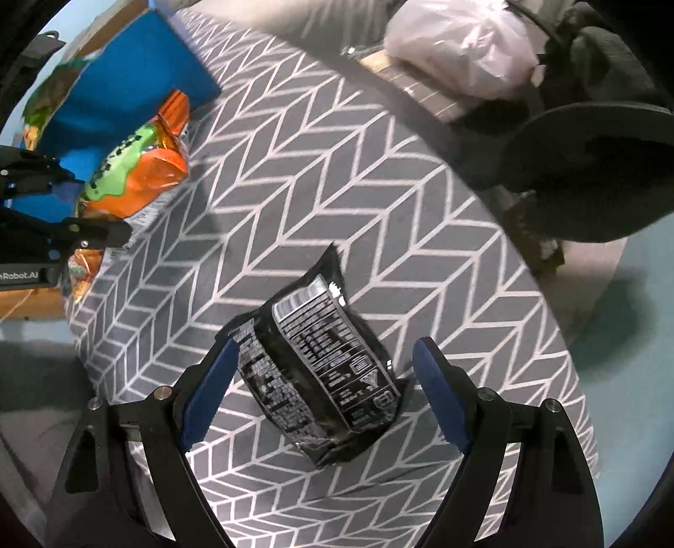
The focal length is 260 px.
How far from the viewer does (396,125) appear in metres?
0.151

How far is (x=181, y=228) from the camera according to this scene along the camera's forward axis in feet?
0.565

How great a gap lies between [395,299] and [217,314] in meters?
0.115

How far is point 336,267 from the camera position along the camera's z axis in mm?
151

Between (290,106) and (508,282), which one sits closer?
(508,282)

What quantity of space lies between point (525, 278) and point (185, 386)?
18.9 centimetres

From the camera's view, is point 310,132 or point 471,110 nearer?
point 310,132

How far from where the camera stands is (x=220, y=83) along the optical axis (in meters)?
0.180

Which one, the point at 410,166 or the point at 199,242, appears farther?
the point at 199,242

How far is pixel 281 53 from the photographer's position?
17.2cm

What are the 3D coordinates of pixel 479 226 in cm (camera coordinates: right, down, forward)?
(9.4, -2.9, 13.9)

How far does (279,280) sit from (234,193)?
70mm

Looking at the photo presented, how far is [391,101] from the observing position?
0.733 feet

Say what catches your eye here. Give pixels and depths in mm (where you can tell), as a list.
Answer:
- pale plastic bag (459,46)
- black snack packet (320,375): 130 mm

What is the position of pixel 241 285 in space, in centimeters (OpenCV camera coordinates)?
(-5.4, 0.7, 16.1)

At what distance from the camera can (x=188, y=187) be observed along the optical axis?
174 mm

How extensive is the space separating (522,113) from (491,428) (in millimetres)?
573

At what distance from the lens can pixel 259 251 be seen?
0.527 ft
